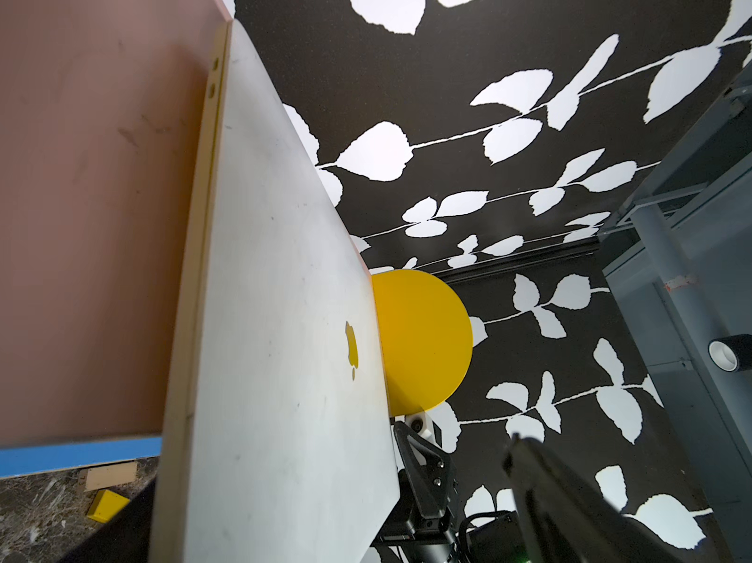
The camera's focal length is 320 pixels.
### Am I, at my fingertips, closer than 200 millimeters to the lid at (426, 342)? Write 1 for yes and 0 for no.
0

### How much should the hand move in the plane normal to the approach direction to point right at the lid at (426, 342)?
right: 88 millimeters, then down: 205 millimeters

